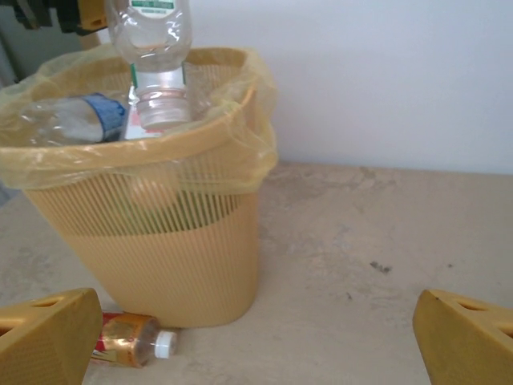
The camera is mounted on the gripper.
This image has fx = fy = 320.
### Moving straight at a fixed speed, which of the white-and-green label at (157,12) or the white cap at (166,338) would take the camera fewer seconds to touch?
the white-and-green label

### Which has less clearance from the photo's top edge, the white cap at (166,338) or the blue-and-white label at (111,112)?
the blue-and-white label

